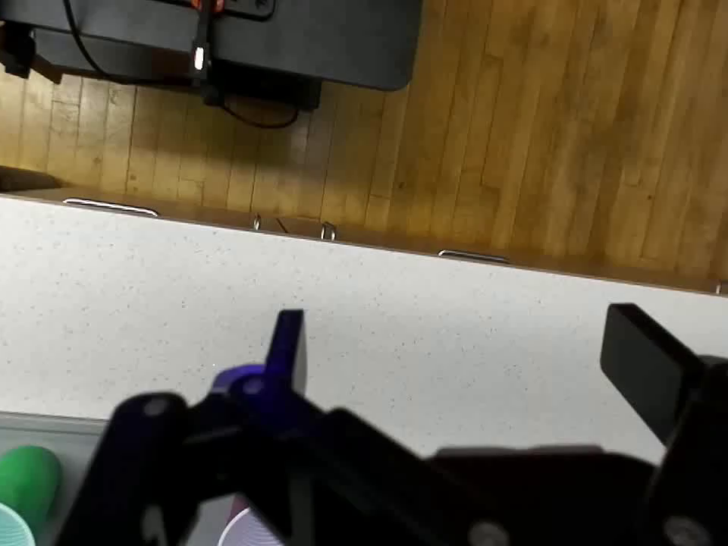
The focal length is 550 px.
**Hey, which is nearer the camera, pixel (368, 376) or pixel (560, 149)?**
pixel (368, 376)

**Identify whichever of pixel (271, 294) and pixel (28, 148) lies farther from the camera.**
pixel (28, 148)

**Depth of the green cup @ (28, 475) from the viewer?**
about 0.459 m

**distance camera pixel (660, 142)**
about 1.566 m

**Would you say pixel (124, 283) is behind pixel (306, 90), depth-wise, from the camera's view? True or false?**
false

